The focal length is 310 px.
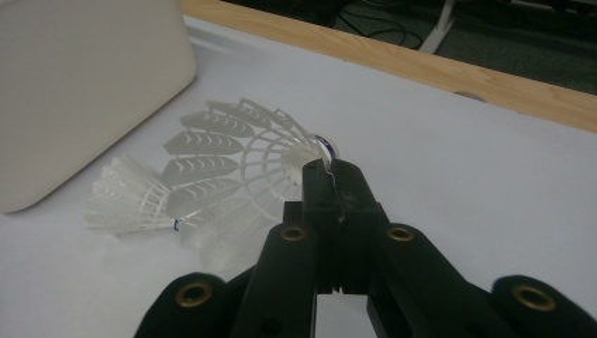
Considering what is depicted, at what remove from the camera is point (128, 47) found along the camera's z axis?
0.268 metres

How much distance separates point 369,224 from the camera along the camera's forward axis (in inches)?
3.12

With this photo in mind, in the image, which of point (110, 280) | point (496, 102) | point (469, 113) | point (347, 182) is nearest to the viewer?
point (347, 182)

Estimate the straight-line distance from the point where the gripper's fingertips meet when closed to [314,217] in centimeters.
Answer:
3.3

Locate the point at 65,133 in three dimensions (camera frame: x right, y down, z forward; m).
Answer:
(-0.193, -0.029, 0.253)

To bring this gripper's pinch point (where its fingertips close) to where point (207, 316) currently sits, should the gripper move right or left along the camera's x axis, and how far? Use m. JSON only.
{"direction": "left", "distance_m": 0.025}

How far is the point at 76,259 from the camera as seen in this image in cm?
23.7

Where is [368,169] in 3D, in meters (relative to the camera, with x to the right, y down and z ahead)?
(0.064, 0.001, 0.281)

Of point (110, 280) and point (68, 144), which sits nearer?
point (110, 280)

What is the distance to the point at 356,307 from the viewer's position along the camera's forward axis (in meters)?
0.212

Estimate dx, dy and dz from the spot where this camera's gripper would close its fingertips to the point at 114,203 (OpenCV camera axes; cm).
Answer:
(-14.0, 1.9, 10.5)

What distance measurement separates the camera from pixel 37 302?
220 mm

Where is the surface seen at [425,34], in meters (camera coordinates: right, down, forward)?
(0.655, -0.685, 1.558)

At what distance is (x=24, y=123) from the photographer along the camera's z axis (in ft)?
0.737

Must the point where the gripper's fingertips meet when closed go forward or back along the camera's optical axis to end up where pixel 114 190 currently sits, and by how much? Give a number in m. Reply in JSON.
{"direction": "forward", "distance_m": 0.104}

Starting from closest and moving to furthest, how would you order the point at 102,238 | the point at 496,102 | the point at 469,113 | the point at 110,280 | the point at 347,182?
1. the point at 347,182
2. the point at 110,280
3. the point at 102,238
4. the point at 469,113
5. the point at 496,102

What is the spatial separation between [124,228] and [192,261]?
0.056 m

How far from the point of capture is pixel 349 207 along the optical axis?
0.267 ft

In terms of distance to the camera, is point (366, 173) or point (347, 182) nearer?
point (347, 182)

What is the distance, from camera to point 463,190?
0.265m

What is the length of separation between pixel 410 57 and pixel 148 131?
1.132ft

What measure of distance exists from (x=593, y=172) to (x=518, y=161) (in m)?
0.061

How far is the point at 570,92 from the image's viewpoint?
1.189 feet

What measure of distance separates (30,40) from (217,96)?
0.170 m

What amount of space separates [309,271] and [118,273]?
0.226 m

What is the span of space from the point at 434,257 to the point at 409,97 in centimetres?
30.4

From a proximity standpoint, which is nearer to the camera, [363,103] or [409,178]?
[409,178]
